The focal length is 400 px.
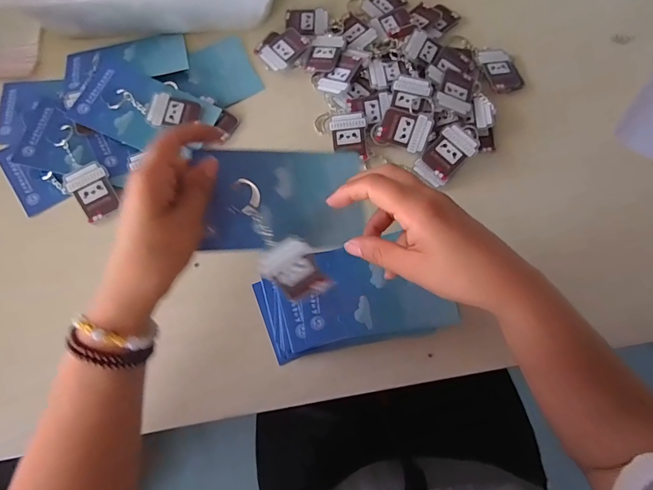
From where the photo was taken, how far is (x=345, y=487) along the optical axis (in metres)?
0.467

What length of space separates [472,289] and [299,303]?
0.155 meters

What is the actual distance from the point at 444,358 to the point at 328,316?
112mm

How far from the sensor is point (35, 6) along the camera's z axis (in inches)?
17.04

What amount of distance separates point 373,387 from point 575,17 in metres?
0.681

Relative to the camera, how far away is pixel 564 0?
651 millimetres

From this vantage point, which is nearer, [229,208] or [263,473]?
[229,208]

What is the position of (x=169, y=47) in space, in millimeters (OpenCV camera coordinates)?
(-181, -228, 462)

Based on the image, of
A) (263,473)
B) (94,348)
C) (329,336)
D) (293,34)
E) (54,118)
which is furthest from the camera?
(263,473)

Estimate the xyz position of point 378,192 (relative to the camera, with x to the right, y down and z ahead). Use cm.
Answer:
(3.4, -3.4, 26.2)

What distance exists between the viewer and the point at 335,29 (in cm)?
46.5

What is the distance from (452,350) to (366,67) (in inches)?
12.08

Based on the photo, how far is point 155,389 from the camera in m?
0.386

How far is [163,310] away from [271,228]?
19.1 centimetres

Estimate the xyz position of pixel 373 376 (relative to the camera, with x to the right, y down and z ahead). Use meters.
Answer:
(0.042, 0.118, 0.363)

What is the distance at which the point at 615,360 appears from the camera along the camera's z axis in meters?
0.284

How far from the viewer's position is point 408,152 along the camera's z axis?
420mm

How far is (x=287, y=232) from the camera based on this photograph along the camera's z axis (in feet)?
0.993

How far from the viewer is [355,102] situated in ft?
1.431

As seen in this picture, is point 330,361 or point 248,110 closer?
point 330,361

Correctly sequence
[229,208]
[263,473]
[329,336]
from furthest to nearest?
[263,473]
[329,336]
[229,208]

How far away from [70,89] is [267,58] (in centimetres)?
21.3

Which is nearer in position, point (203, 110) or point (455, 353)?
point (455, 353)
